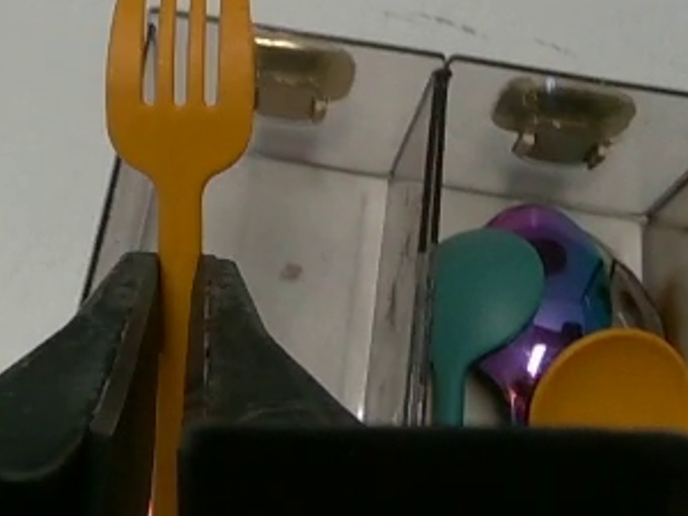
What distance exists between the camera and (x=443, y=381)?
25.3cm

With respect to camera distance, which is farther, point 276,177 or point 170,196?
point 276,177

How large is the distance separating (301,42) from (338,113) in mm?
30

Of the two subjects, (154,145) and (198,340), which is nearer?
(198,340)

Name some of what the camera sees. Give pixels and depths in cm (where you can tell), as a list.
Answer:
- orange fork [180, 147]: 13.7 cm
- clear brownish tray [274, 251]

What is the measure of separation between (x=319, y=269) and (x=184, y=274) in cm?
13.9

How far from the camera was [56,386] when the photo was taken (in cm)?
8.9

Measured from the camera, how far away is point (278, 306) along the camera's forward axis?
0.271 meters

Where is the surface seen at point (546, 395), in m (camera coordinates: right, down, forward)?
(0.050, 0.034, 0.240)

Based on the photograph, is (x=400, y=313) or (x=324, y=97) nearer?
(x=400, y=313)

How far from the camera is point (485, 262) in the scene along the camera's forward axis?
0.264 m

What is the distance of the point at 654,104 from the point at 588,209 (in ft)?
0.183

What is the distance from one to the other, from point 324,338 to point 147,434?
0.158 m

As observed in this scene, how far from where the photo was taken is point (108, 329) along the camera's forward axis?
107 millimetres

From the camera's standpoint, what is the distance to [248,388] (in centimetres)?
9.1

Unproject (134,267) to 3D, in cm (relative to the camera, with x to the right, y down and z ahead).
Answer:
(-3.2, 0.1, 13.5)

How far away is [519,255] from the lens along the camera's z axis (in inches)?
10.42

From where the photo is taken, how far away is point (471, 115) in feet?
0.842
